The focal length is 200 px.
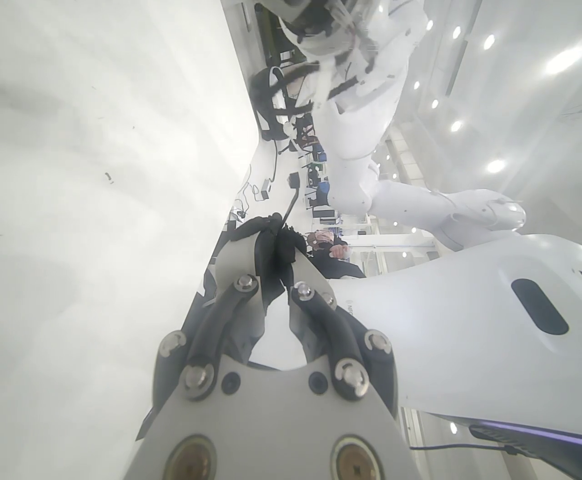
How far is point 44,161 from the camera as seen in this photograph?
17.7 cm

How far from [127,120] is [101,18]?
0.103m

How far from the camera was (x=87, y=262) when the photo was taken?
20.4cm

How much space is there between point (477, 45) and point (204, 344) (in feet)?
20.156

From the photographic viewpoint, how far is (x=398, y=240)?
513.3 cm

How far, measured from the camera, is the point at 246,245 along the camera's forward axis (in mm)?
116

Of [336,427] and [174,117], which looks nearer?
[336,427]

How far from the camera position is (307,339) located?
8.3 centimetres

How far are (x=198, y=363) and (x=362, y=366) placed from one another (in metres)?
0.050

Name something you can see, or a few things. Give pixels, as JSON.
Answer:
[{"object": "tie", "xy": [290, 210]}]

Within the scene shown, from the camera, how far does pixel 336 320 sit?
0.250ft

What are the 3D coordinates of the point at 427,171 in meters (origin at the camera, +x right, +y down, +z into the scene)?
(3.504, -1.588, 4.824)

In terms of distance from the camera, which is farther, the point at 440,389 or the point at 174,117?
the point at 174,117

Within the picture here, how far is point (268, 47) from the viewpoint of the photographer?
279.7 cm

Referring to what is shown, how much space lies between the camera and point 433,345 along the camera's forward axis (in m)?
0.285

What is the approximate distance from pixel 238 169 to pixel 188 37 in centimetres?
24.7

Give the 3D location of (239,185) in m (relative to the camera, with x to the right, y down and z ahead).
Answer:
(-0.105, -0.140, 0.531)

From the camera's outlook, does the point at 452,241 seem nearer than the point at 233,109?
Yes
